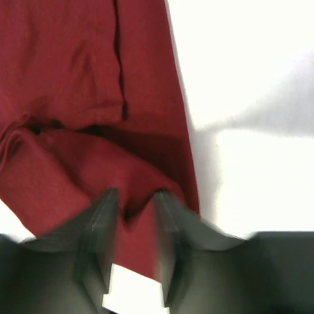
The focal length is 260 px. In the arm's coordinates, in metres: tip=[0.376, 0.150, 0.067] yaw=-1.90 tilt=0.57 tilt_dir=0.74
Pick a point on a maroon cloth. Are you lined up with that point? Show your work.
Maroon cloth: pixel (59, 98)
Going straight down, the gripper lands at: (170, 143)
Error right in the image ≈ -0.104 m
Error up in the image ≈ 0.015 m
Image right, in the arm's axes = (cos(yaw), sin(yaw)) = (cos(-1.90), sin(-1.90)) = (-0.323, -0.946)
Image up, in the arm's axes = (-sin(yaw), cos(yaw)) = (0.946, -0.323)
Move = error right × image right + error up × image up = -0.104 × (-0.323, -0.946) + 0.015 × (0.946, -0.323) = (0.048, 0.094) m
Goal = tip + move = (0.376, 0.150) + (0.048, 0.094) = (0.424, 0.244) m
Distance to move = √(0.048² + 0.094²) = 0.106 m
Lined up (within 0.02 m)? 0.106 ≥ 0.02, so no
